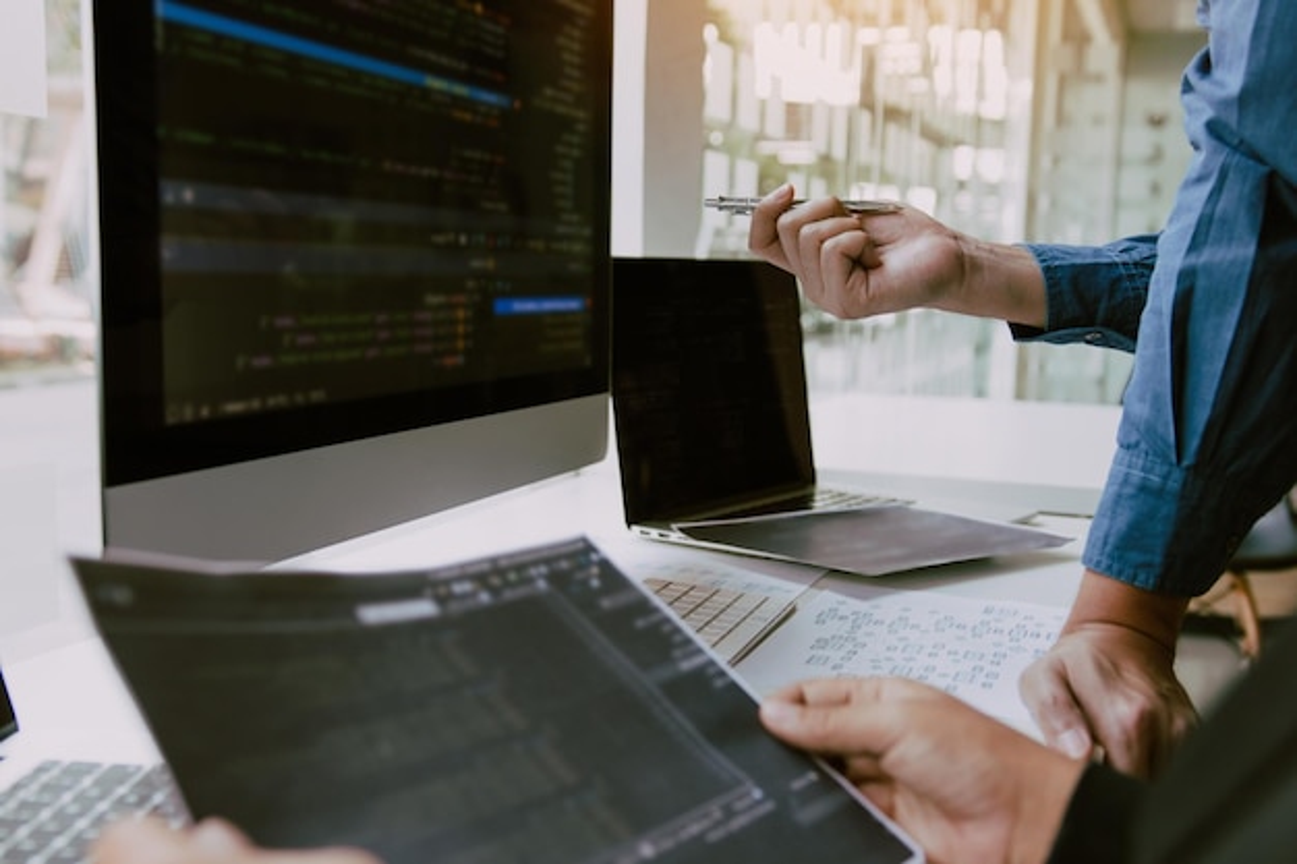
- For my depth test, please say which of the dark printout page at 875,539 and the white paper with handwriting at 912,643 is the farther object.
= dark printout page
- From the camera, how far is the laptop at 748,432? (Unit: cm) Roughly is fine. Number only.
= 142
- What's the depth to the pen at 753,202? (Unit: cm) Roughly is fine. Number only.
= 128
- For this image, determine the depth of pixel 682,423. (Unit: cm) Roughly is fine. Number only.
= 136
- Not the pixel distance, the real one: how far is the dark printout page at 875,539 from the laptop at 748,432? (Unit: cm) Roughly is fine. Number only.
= 18
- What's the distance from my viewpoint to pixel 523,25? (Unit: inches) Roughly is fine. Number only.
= 40
